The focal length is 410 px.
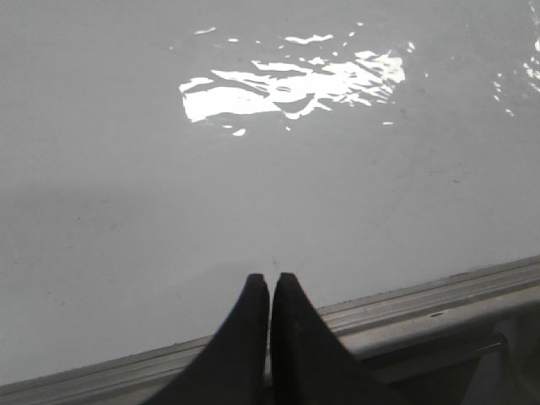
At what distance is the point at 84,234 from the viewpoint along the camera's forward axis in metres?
0.172

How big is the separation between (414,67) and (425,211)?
0.233 feet

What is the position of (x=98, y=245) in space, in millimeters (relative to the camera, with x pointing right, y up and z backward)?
(-71, -24, -172)

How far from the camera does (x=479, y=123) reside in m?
0.206

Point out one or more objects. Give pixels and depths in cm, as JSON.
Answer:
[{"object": "whiteboard", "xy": [254, 202], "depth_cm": 18.4}]

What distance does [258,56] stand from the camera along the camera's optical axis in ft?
0.645

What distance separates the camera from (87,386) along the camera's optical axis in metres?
0.142

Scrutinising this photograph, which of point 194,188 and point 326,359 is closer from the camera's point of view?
point 326,359

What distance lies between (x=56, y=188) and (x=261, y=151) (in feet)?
0.288

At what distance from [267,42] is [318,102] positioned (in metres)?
0.038

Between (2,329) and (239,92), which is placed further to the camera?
(239,92)

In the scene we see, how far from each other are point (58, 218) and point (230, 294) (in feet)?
0.252

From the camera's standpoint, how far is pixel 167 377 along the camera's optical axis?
0.144 m

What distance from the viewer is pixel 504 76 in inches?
8.36

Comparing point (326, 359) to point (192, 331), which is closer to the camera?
point (326, 359)

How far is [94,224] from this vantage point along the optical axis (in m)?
0.173

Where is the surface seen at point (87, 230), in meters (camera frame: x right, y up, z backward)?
(-0.075, -0.019, -0.173)

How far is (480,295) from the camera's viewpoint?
176 mm
